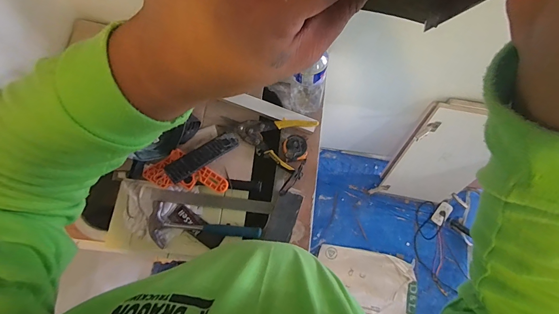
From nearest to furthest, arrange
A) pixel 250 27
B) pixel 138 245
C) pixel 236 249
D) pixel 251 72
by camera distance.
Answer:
1. pixel 250 27
2. pixel 251 72
3. pixel 236 249
4. pixel 138 245

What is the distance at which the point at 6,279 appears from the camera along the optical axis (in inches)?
8.90

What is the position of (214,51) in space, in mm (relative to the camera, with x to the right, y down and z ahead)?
(-27, -45, 132)

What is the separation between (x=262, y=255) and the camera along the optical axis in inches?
14.81

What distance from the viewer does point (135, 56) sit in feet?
0.532

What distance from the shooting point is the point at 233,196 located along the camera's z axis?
73.4 cm

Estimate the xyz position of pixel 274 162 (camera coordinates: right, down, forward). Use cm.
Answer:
(-1.0, 1.2, 75.7)

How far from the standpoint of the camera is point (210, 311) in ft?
0.853

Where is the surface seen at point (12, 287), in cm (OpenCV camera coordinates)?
(-18.4, 9.0, 22.6)

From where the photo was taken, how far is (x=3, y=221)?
23.8 cm

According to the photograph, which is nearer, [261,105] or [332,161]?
[261,105]

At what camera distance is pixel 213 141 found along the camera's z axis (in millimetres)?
735

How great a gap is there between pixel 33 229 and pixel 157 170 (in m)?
0.475

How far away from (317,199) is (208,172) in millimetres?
977

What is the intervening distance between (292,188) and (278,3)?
642mm

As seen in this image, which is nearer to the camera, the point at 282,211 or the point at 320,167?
the point at 282,211

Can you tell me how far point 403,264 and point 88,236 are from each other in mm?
1283

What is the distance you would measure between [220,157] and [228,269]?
0.422m

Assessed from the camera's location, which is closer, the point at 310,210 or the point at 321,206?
the point at 310,210

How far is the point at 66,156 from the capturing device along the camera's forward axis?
0.710 ft

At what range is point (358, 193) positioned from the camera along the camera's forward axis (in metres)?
1.626

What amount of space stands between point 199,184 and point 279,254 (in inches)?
15.49

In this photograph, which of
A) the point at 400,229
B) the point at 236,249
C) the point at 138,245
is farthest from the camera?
the point at 400,229
